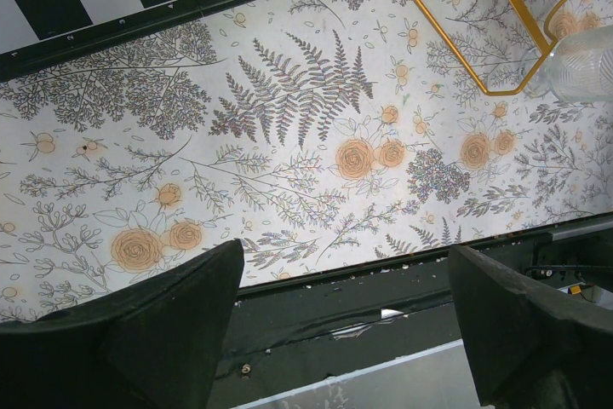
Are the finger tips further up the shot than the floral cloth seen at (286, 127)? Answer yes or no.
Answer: No
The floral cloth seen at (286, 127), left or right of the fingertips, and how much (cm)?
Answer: Left 5.7 cm
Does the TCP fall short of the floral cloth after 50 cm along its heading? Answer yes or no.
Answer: No
